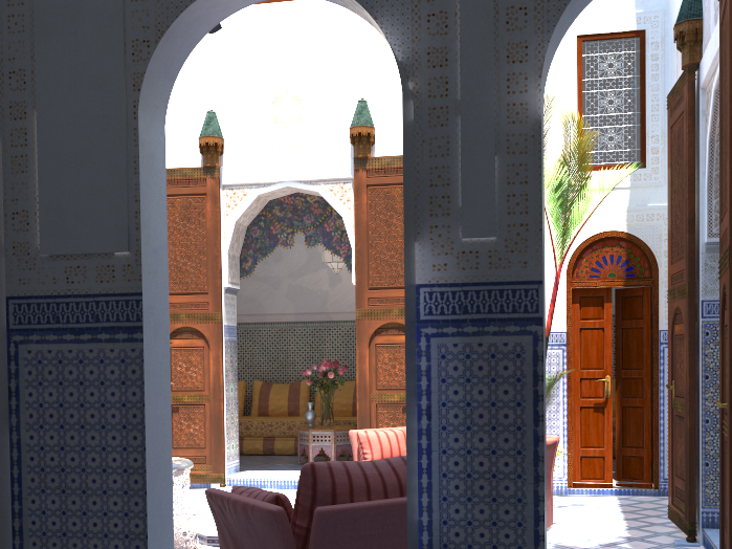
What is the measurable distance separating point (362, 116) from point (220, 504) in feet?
14.3

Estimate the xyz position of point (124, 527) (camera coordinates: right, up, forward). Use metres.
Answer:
(-0.64, -0.67, 2.37)

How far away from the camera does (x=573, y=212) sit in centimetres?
599

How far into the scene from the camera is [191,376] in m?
7.22

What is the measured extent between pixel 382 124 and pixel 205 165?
1.42 m

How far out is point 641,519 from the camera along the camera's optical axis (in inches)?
216

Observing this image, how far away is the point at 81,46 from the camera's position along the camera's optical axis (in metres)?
2.50

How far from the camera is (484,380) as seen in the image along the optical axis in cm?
219

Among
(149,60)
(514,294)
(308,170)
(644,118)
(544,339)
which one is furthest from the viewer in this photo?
(308,170)

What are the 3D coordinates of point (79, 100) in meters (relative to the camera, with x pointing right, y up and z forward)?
(-0.75, 0.45, 2.49)

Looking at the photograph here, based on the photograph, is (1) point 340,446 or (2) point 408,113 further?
(1) point 340,446

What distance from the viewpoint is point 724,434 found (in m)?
3.62

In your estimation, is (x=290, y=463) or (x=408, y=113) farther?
(x=290, y=463)

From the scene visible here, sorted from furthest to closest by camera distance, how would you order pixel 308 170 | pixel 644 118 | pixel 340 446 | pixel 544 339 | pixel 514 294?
1. pixel 340 446
2. pixel 308 170
3. pixel 644 118
4. pixel 514 294
5. pixel 544 339

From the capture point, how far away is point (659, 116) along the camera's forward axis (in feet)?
21.9

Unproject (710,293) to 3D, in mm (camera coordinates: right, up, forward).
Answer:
(1802, -103, 4792)

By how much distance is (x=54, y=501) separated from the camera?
7.95 feet

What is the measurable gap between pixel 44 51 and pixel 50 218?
436mm

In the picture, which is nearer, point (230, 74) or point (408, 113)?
point (408, 113)

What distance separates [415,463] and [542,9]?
111 centimetres

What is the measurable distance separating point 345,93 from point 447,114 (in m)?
5.04

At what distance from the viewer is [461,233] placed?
88.1 inches

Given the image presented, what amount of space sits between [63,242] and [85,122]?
319 millimetres
